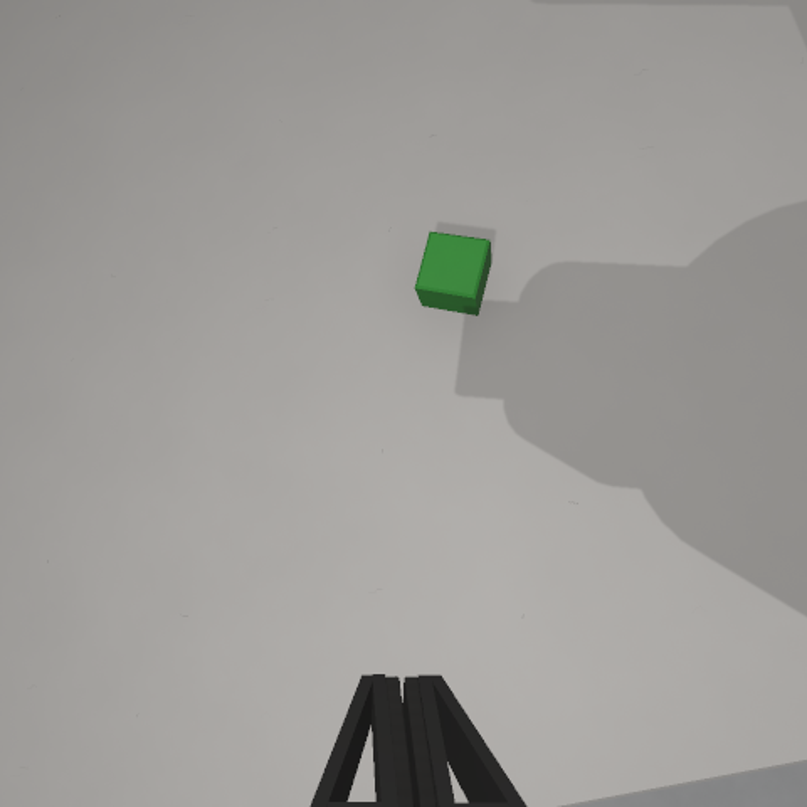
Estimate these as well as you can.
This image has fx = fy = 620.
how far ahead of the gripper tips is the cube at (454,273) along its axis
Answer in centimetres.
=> 26.8 cm
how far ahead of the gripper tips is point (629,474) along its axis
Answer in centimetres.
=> 21.7 cm
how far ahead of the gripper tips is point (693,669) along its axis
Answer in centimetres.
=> 15.9 cm
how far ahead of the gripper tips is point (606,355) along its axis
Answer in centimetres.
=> 25.5 cm
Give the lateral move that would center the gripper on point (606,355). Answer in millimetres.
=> 139 mm right
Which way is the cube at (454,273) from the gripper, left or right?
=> Right
